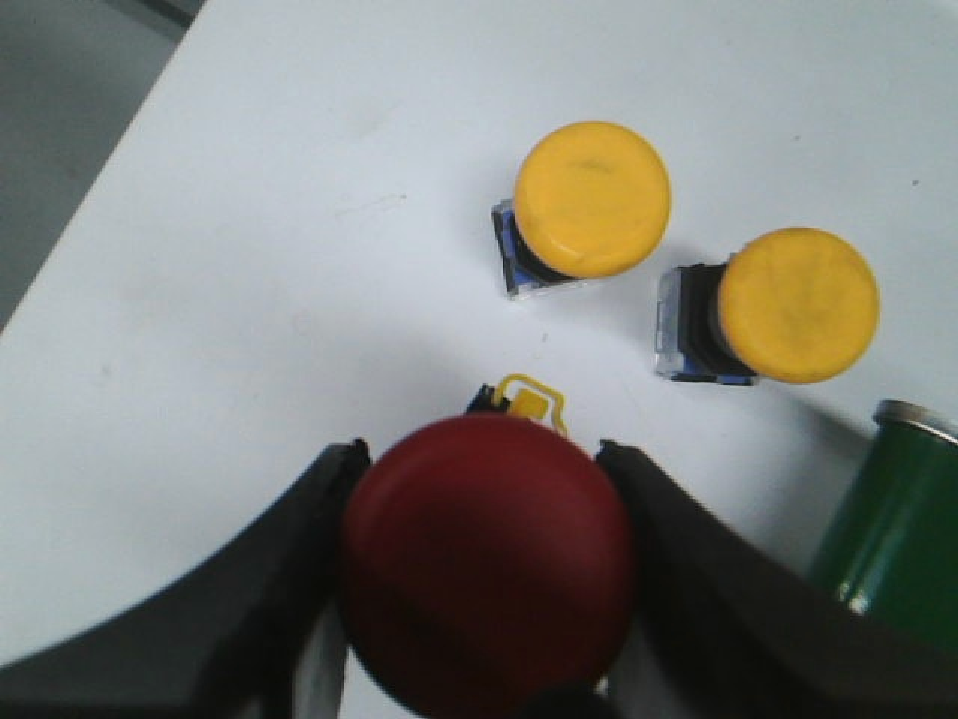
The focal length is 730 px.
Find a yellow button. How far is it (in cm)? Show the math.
Pixel: (590, 202)
Edge pixels: (514, 199), (669, 199)
Size in the image = 669 - 514 = 155 px
True size: about 3.8 cm
Depth = focal length * true size / size in the image = 730 * 3.8 / 155 = 17.9 cm
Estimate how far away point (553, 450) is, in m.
0.101
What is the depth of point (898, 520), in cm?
18.2
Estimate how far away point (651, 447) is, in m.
0.249
